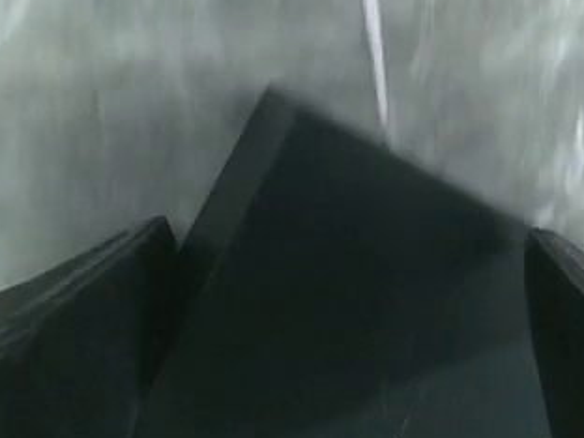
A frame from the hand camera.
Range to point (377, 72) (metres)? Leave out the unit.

0.160

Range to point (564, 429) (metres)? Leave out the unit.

0.120

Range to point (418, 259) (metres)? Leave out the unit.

0.147

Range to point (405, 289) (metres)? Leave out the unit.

0.148

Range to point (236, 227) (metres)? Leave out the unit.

0.135

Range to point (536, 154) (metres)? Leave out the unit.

0.178

